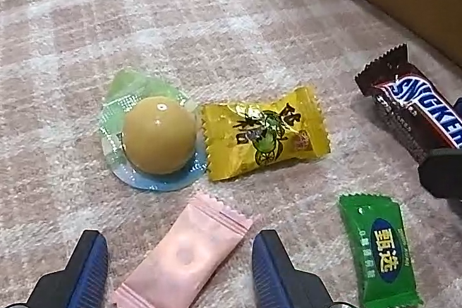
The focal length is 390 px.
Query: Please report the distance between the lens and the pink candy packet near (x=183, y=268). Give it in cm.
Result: 11.3 cm.
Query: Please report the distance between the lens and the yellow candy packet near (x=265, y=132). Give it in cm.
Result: 13.4 cm.
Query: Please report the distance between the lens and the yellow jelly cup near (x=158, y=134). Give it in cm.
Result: 12.7 cm.
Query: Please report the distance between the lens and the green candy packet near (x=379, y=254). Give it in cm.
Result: 11.5 cm.
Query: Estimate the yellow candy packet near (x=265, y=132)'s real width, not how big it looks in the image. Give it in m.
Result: 0.024 m.
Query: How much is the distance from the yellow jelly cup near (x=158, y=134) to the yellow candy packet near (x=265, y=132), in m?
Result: 0.038 m.
